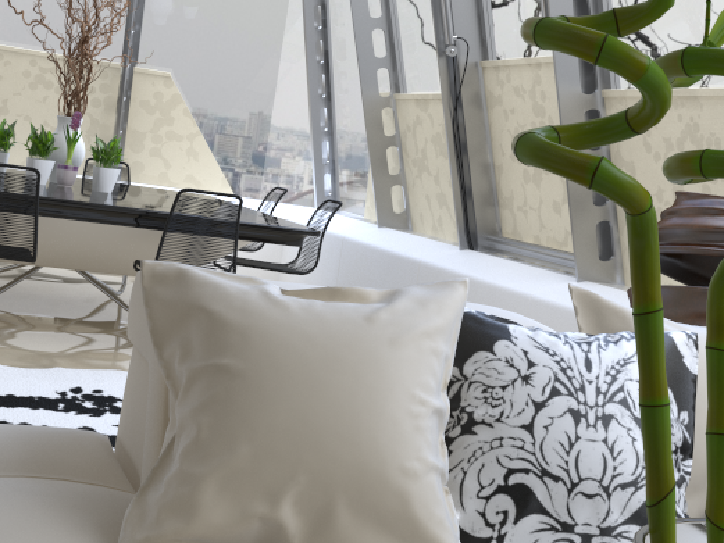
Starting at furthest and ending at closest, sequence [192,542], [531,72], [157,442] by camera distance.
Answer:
[531,72]
[157,442]
[192,542]

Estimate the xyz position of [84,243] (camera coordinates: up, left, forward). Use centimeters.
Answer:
(16, 155, 705)

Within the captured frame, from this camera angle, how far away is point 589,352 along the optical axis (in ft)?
7.60

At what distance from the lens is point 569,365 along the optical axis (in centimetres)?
228

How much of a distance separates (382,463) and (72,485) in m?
0.66

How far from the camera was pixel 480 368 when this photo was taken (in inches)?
89.9

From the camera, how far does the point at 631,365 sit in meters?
2.31

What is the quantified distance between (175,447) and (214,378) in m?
0.14

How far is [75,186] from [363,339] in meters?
6.16

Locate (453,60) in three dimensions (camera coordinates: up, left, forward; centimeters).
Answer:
(132, -57, 762)

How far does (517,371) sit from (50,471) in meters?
0.93

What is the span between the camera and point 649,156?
5.98 meters

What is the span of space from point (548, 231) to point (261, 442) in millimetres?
5336

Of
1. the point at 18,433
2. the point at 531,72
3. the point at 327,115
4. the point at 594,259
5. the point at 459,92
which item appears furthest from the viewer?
the point at 327,115

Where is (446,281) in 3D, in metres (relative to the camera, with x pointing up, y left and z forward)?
(-0.02, -0.16, 2.34)

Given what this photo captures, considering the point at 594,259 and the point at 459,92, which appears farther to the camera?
the point at 459,92

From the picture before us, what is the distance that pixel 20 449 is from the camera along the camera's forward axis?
2.54 m

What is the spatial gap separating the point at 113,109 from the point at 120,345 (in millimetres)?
4387

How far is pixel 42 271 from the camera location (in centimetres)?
971

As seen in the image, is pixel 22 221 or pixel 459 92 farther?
pixel 459 92

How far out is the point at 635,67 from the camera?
0.74 meters

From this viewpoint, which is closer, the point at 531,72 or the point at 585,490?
the point at 585,490

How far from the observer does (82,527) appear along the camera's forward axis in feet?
6.96
